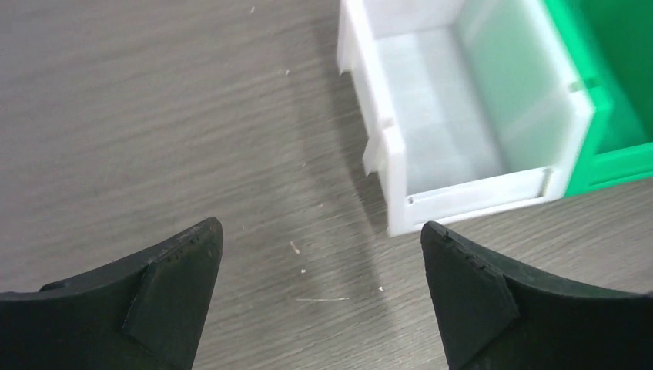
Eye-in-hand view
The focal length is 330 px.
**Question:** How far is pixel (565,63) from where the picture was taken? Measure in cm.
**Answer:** 19.2 cm

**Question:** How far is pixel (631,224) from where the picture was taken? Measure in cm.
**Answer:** 24.8 cm

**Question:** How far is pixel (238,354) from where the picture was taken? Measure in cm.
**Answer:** 22.1 cm

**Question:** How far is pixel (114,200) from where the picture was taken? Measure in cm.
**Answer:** 24.7 cm

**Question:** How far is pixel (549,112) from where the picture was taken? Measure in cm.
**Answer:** 20.3 cm

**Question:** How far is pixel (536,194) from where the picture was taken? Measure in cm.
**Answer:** 21.7 cm

